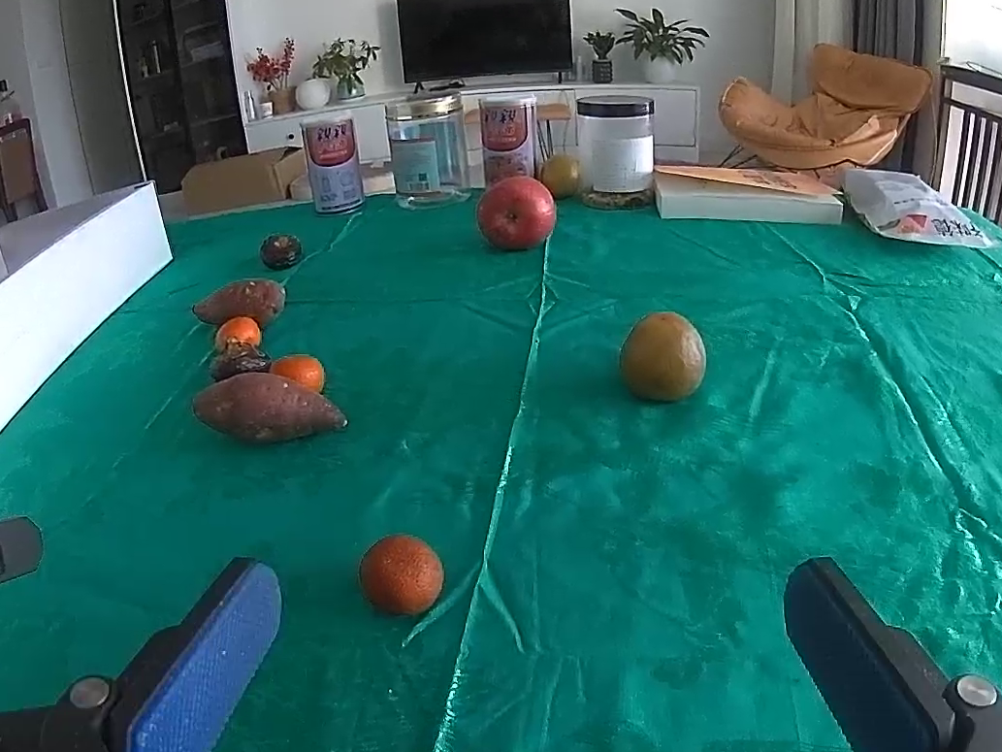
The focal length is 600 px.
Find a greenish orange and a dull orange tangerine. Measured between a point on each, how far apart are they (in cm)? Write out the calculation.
Greenish orange: pixel (663, 357), depth ≈ 31.7 cm
Dull orange tangerine: pixel (402, 572), depth ≈ 21.4 cm
Difference in the image plane ≈ 14.8 cm
Depth difference = 31.7 - 21.4 = 10.3 cm
Distance = √(difference in the image plane² + depth difference²) = √(14.8² + 10.3²) = 18.0 cm
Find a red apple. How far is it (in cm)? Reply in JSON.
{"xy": [516, 213], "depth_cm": 50.4}
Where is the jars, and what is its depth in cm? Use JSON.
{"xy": [429, 150], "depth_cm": 63.0}
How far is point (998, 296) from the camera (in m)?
0.437
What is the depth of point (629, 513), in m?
0.265
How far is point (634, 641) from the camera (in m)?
0.209
